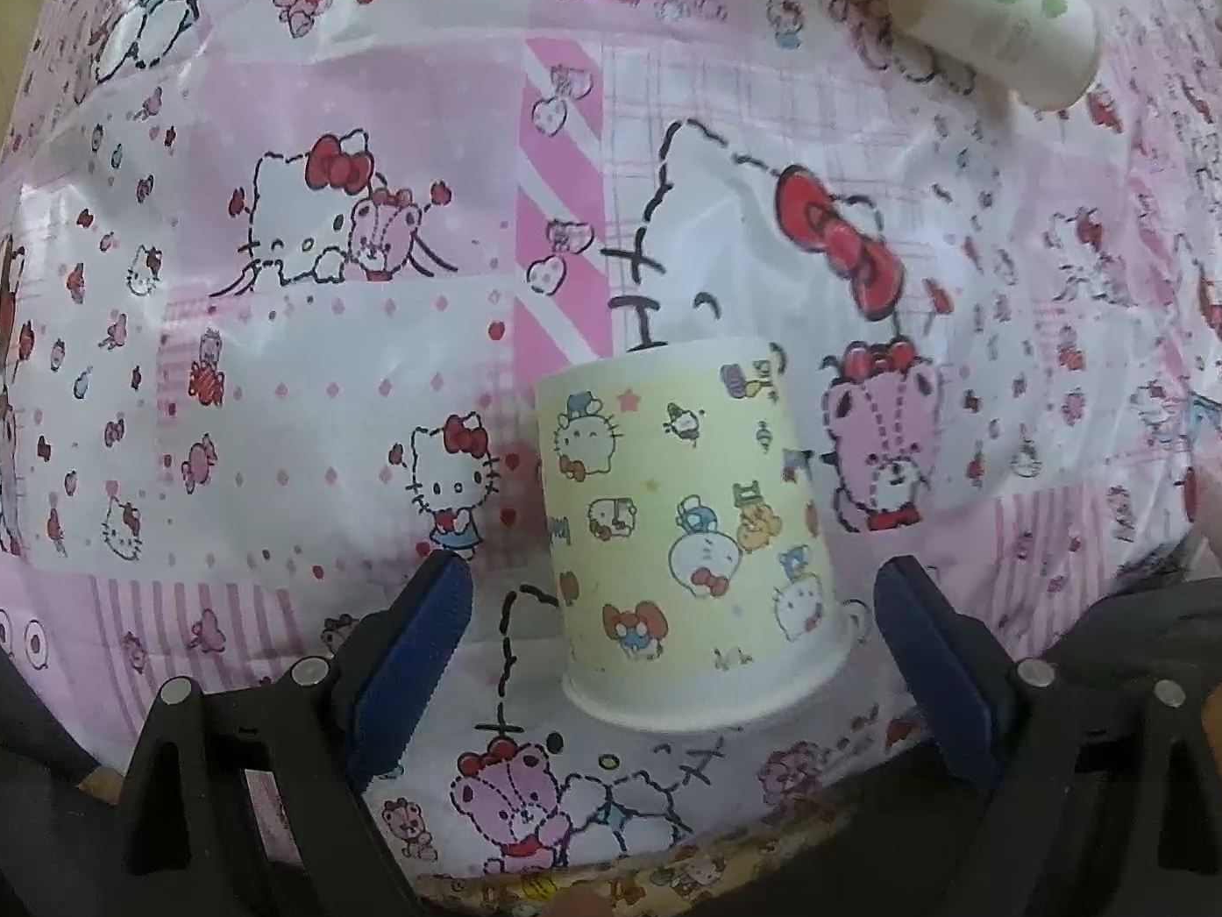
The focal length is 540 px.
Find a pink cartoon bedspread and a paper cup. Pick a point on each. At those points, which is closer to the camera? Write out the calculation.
Pink cartoon bedspread: at (353, 155), depth ≈ 13.1 cm
Paper cup: at (699, 610), depth ≈ 9.4 cm
Depths: 9.4 < 13.1
Answer: paper cup
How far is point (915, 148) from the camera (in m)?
0.18
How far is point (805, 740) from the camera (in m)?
0.17
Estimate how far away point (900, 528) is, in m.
0.17
